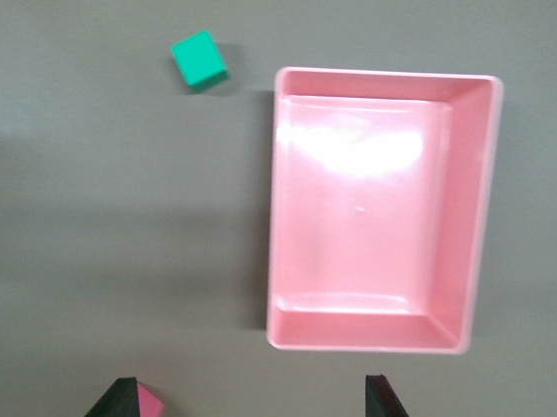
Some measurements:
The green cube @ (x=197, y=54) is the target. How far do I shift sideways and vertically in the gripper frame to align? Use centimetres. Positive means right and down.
[-8.1, -24.5]
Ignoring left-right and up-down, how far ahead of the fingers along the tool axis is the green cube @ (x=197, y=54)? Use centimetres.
32.0
